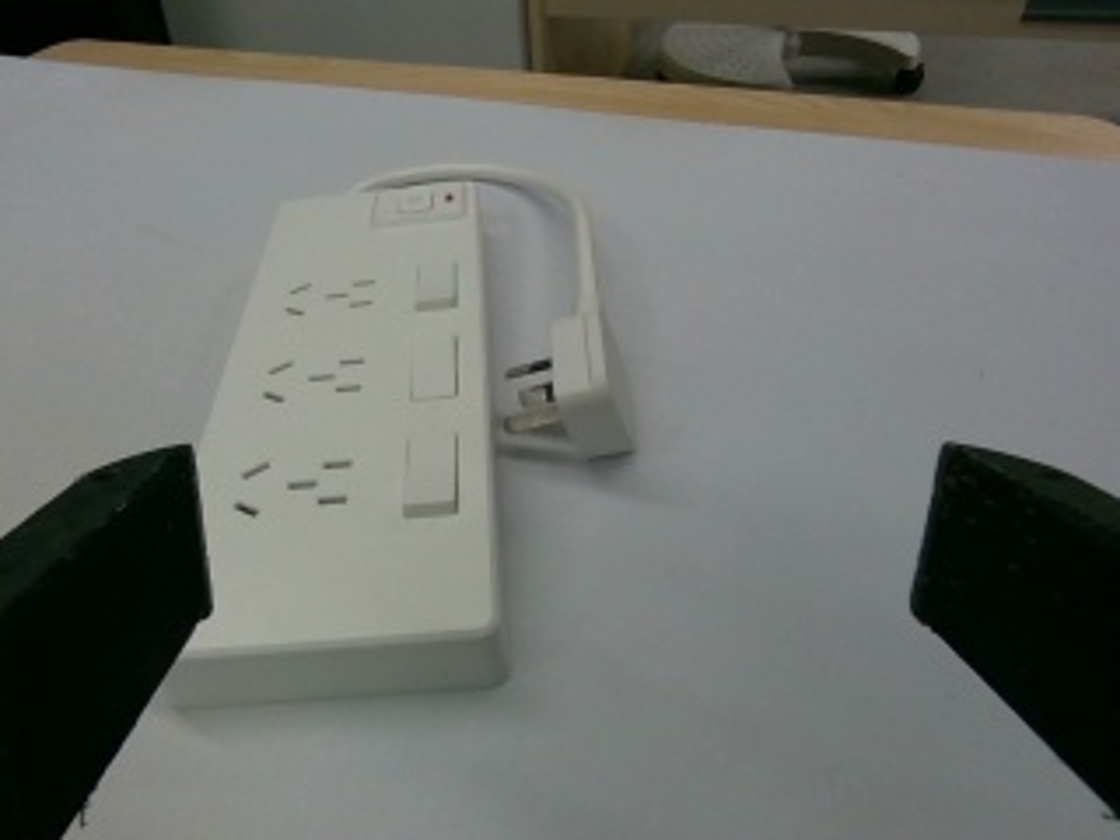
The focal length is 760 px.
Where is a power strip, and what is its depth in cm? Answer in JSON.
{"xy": [344, 449], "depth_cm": 21.4}
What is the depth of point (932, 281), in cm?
28.0
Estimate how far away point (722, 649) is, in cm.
18.7
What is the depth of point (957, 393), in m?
0.239
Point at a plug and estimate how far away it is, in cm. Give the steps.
Location: (575, 404)
Endpoints: (568, 320), (568, 442)
Apparent size = 442 - 320 = 122 px
True size: about 3.6 cm
Distance from the camera = focal length * true size / apparent size = 760 * 3.6 / 122 = 22.4 cm
